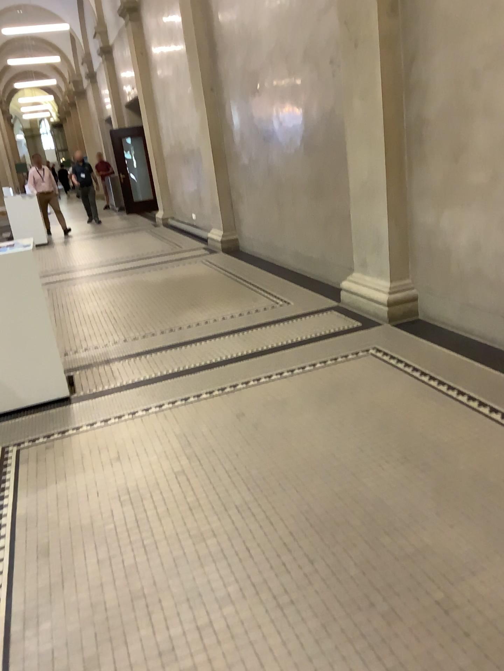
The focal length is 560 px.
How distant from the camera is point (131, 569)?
81.6 inches

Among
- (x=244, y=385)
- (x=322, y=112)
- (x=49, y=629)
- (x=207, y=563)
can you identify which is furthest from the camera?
(x=322, y=112)

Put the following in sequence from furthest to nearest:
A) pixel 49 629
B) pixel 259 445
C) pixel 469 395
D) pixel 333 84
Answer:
pixel 333 84 → pixel 469 395 → pixel 259 445 → pixel 49 629

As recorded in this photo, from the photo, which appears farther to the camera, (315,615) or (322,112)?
(322,112)

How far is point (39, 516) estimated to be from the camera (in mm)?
2457

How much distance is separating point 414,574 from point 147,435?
5.44 feet

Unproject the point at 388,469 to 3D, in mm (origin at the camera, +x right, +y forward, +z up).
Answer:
(597, 2465, -598)

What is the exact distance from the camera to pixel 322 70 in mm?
4516

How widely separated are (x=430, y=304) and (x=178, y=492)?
2511mm

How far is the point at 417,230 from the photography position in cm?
411

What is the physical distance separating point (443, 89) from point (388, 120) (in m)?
0.50

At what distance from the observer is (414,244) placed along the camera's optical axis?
419 centimetres

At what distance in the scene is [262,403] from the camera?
326 centimetres

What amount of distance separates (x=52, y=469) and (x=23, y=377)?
0.89 meters

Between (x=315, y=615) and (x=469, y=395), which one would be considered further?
(x=469, y=395)

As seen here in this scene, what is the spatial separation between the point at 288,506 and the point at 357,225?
278cm

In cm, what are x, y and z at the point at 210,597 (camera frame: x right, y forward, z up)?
(-15, 189, -89)

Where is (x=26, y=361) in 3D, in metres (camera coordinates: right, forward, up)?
(-1.41, 3.48, -0.18)

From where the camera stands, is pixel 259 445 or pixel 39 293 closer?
pixel 259 445

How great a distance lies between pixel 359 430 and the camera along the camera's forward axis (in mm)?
2822

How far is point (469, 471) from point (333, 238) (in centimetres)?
294

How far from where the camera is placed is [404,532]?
6.81 ft

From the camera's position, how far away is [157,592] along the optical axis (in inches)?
76.6
